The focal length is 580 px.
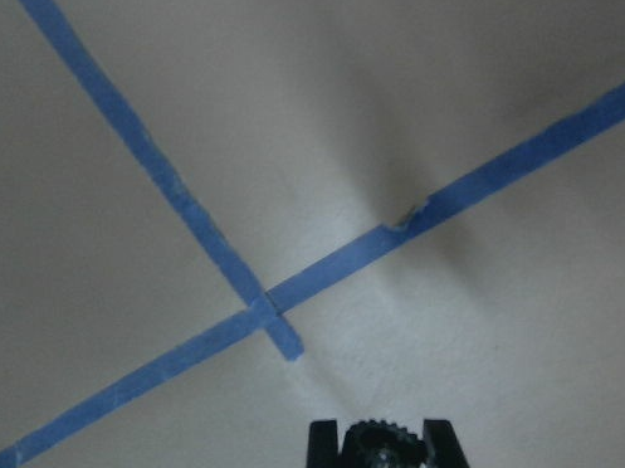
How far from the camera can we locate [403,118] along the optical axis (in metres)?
0.182

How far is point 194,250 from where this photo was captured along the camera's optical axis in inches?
8.28

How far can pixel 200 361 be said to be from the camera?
0.225 meters

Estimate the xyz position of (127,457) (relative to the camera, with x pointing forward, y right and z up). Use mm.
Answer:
(248, -78, -94)

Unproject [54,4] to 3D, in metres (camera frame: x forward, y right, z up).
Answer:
(0.191, -0.082, 0.073)

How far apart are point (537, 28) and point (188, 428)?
0.193 m

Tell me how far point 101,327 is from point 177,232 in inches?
2.11

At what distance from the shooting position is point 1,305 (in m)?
0.234

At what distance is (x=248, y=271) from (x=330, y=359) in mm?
44

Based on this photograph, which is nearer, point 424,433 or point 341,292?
point 424,433

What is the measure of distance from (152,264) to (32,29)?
0.087 m

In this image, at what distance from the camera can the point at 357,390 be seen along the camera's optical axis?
0.217m

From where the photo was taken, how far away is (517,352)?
7.88 inches

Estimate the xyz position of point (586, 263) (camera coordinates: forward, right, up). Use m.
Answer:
(0.186, 0.089, -0.010)

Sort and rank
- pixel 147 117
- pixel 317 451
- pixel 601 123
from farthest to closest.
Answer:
pixel 147 117
pixel 601 123
pixel 317 451

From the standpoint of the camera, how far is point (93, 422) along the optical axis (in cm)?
24.5

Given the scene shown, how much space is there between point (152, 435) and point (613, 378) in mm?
178

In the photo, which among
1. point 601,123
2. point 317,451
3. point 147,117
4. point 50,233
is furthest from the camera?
point 50,233

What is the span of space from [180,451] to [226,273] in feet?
0.277

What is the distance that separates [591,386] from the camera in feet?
0.654

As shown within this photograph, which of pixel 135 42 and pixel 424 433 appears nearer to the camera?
pixel 424 433

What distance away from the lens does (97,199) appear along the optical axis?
211 mm
